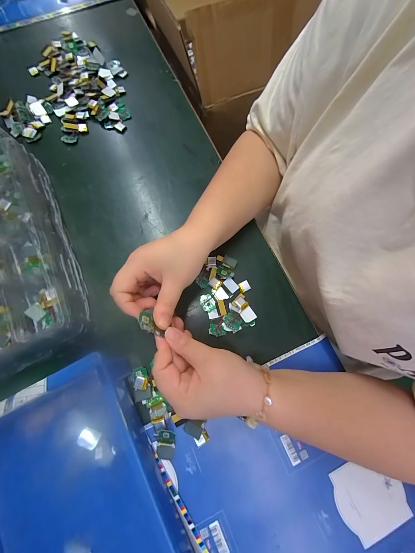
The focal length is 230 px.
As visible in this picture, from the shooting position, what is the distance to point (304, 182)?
237 mm

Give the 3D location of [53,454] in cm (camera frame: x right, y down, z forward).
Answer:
(-17.9, 20.7, 26.3)

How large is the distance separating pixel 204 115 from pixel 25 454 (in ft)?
2.025

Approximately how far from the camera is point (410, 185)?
17.1cm

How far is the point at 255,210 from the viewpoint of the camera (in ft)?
1.060

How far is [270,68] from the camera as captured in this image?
0.482 meters

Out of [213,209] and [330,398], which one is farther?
[213,209]

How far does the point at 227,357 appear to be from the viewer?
0.765ft

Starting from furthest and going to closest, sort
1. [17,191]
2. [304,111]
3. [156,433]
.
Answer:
[17,191] > [156,433] > [304,111]

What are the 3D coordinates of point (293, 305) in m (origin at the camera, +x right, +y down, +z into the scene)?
(0.123, 0.042, 0.325)

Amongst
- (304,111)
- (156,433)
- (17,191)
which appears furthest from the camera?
(17,191)

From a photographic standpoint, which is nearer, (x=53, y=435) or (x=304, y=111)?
(x=304, y=111)

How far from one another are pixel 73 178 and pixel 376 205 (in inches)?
16.56

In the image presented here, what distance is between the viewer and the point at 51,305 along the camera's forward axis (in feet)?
0.899

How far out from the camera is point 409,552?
0.820 feet

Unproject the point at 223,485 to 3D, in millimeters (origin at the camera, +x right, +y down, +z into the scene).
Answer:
(19, 248, 269)

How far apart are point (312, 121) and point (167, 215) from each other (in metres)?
0.226

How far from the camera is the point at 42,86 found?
0.436 meters

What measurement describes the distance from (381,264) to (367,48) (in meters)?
0.166

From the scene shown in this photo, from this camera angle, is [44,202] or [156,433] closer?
[156,433]

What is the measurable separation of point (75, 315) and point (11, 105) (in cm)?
41.3

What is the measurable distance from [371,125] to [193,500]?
0.412 meters

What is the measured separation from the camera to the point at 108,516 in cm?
24.9
